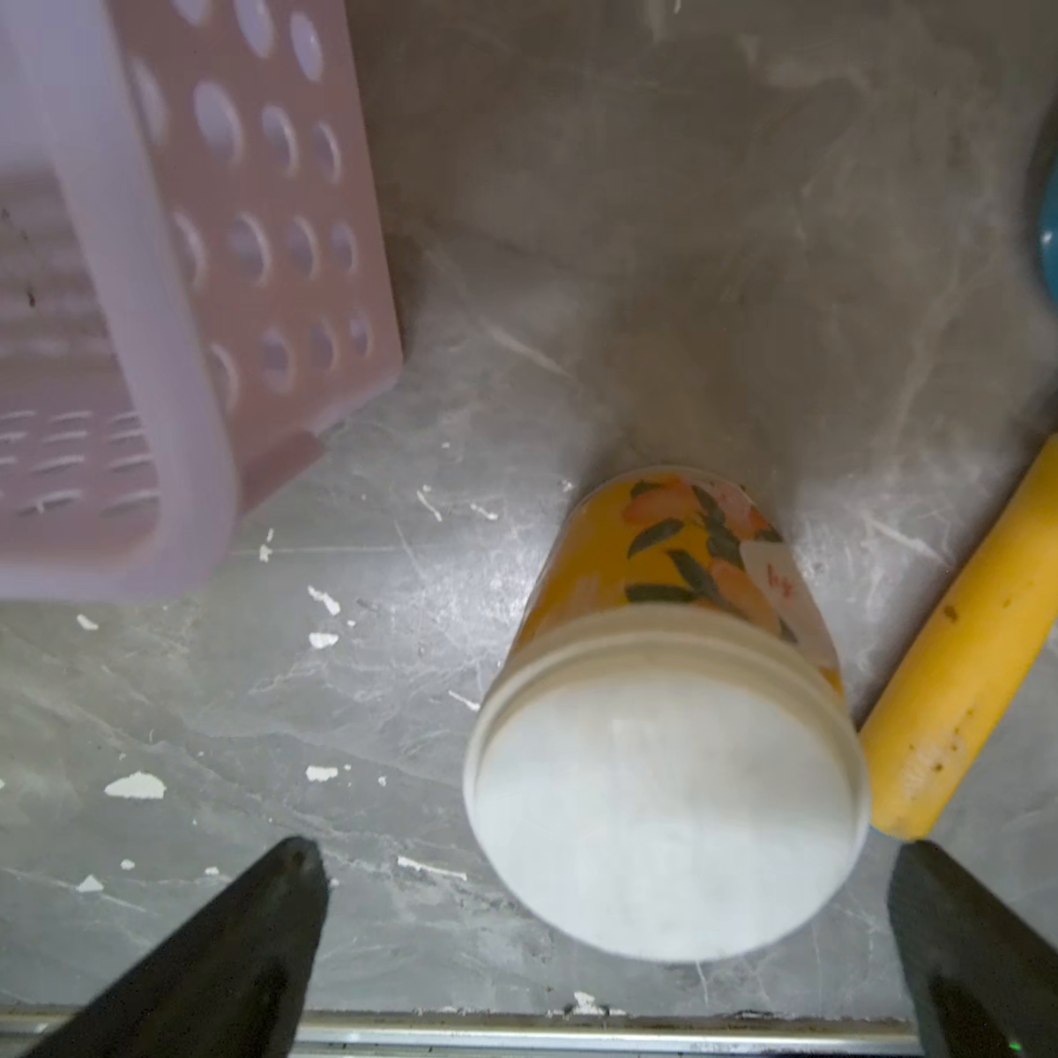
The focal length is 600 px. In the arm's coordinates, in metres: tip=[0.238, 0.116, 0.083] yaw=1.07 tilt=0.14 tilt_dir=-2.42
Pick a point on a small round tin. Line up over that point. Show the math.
Small round tin: pixel (665, 732)
Spot straight below the gripper: (603, 829)
Gap right in the image ~ 0.009 m
Gap up in the image ~ 0.022 m
Image right, in the arm's axes = (cos(yaw), sin(yaw)) = (cos(1.07), sin(1.07)) = (0.480, 0.877)
Image up, in the arm's axes = (-sin(yaw), cos(yaw)) = (-0.877, 0.480)
Move = gap right * image right + gap up * image up = 0.009 * (0.480, 0.877) + 0.022 * (-0.877, 0.480) = (-0.015, 0.018) m
Target = tip + move = (0.238, 0.116) + (-0.015, 0.018) = (0.223, 0.134) m
Distance to move = sqrt((-0.015)**2 + 0.018**2) = 0.023 m
Lined up to begin with (within 0.02 m)? 0.023 >= 0.02, so no
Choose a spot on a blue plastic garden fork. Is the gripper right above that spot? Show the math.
Blue plastic garden fork: pixel (997, 630)
Spot straight below the gripper: (603, 829)
Gap right in the image ~ 0.085 m
Gap up in the image ~ 0.010 m
Image right, in the arm's axes = (cos(yaw), sin(yaw)) = (cos(1.07), sin(1.07)) = (0.480, 0.877)
Image up, in the arm's axes = (-sin(yaw), cos(yaw)) = (-0.877, 0.480)
Move = gap right * image right + gap up * image up = 0.085 * (0.480, 0.877) + 0.010 * (-0.877, 0.480) = (0.032, 0.079) m
Target = tip + move = (0.238, 0.116) + (0.032, 0.079) = (0.270, 0.195) m
Distance to move = sqrt(0.032**2 + 0.079**2) = 0.085 m
Lined up (within 0.02 m)? 0.085 >= 0.02, so no
